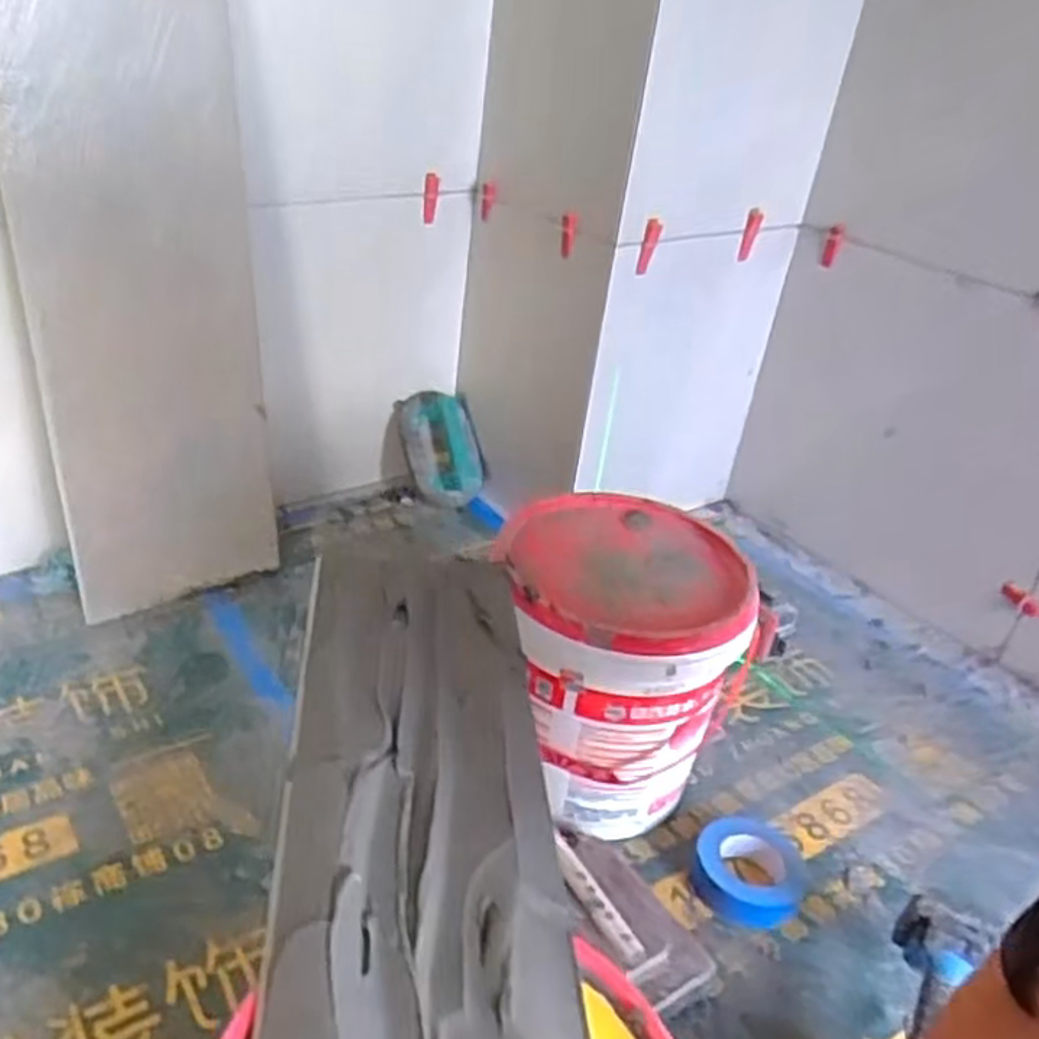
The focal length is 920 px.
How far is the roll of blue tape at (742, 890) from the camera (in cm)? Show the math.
Edge pixels: (747, 816), (747, 928)
Physical span ≈ 13.6 cm
Span in the image = 928 - 816 = 112 px
Distance = focal length * physical span / span in the image = 920 * 13.6 / 112 = 111.7 cm
